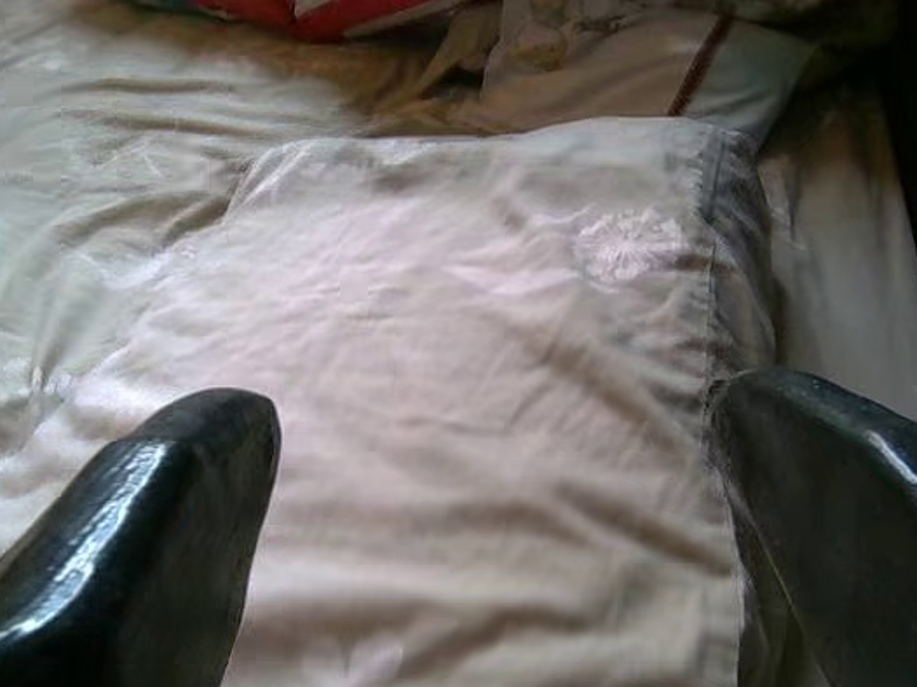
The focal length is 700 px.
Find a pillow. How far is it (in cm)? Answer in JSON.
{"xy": [570, 60], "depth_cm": 65.7}
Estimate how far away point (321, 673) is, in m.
0.235
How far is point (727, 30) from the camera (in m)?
0.624
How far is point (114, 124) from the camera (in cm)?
78.0
